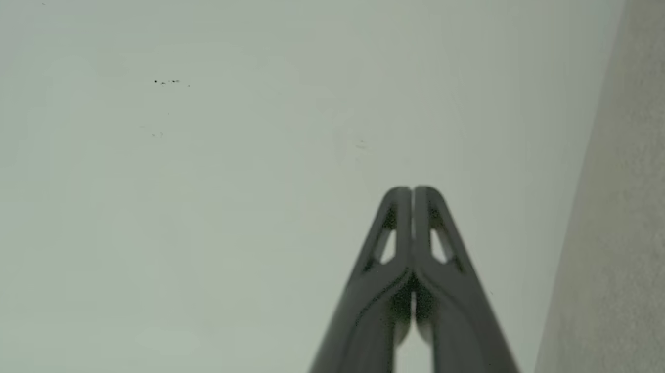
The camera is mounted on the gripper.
Seen from the camera, pixel (531,280) lies at a depth of 76.1 centimetres.
Seen from the camera, pixel (1,23) lies at a depth of 64.2 centimetres.
The distance from the camera to pixel (355,121) is 63.9 centimetres.
Of pixel (78,208) and pixel (227,117), the one in front from the camera's view is pixel (227,117).
The distance separating pixel (461,34) and pixel (78,208) is roughly 64.7 centimetres.
The straight-line distance between pixel (1,23) and pixel (531,280) is 83.2 centimetres.
The z-distance from the camera to pixel (594,41) is 51.3 centimetres.
